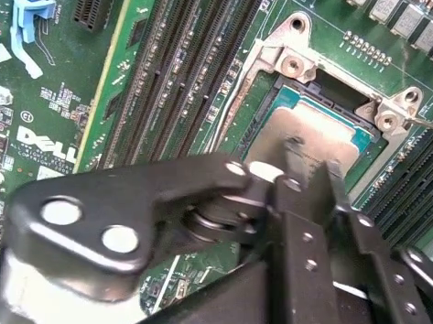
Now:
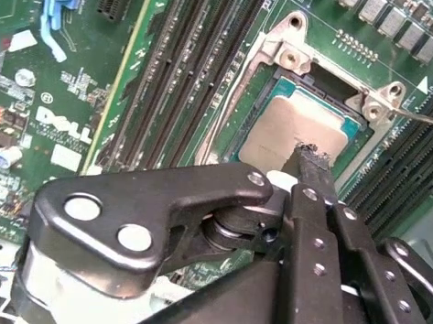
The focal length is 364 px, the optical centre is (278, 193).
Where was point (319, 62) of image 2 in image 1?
[324, 68]
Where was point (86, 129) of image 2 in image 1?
[72, 149]
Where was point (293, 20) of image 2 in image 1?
[295, 22]
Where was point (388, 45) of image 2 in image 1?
[403, 46]
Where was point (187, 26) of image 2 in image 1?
[175, 33]
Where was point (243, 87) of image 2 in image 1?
[241, 98]
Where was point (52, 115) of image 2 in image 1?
[34, 135]
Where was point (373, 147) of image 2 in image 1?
[388, 159]
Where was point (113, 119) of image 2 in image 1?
[97, 139]
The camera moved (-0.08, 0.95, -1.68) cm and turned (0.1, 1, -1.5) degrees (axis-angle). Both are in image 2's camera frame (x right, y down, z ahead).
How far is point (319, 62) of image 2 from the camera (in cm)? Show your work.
Same point in image 1: (324, 68)
Lens distortion: small
Without the rotation = (324, 68) rotated by (-0.1, -1, 1.5) degrees = (321, 70)
Parallax in y = 70 - 62 = 8 px, too small to triangulate
Estimated depth: about 15.6 cm
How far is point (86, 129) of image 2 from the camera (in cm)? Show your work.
Same point in image 1: (72, 149)
Lens distortion: small
Without the rotation = (72, 149) rotated by (-0.1, -1, 1.5) degrees = (65, 144)
Parallax in x = 65 - 86 = -21 px
Pixels from centre = 65 - 278 = -213 px
Depth = (focal length * move right - pixels from centre * move ahead) / parallax = (364 * (-0.08) - (-213) * (-1.68)) / (-21) = (-29.12 - 357.84) / (-21) = -386.96 / (-21) = 18.4 cm
